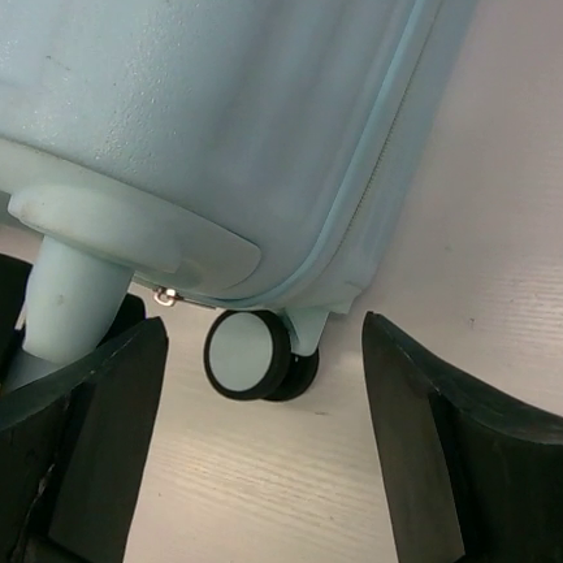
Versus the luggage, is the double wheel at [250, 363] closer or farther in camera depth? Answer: Farther
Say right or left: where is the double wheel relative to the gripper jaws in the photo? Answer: Left
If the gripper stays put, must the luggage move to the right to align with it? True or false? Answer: True
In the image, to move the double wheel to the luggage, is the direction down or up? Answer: Up
